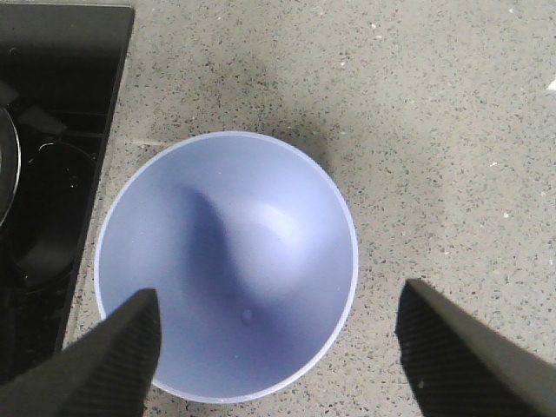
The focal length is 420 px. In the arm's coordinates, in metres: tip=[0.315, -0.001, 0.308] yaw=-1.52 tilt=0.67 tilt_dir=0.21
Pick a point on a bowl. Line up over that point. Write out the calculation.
Bowl: at (232, 225)
Going straight down, the gripper lands at: (312, 323)
Gap right in the image: about -0.057 m
Gap up in the image: about 0.070 m
Image right, in the arm's axes = (cos(yaw), sin(yaw)) = (cos(-1.52), sin(-1.52)) = (0.051, -0.999)
Image up, in the arm's axes = (-sin(yaw), cos(yaw)) = (0.999, 0.051)
Move = gap right * image right + gap up * image up = -0.057 * (0.051, -0.999) + 0.070 * (0.999, 0.051) = (0.067, 0.061) m
Goal = tip + move = (0.315, -0.001) + (0.067, 0.061) = (0.382, 0.060) m
Length of the move = sqrt(0.067^2 + 0.061^2) = 0.091 m
Lined up before the move (within 0.02 m)? 0.091 >= 0.02, so no
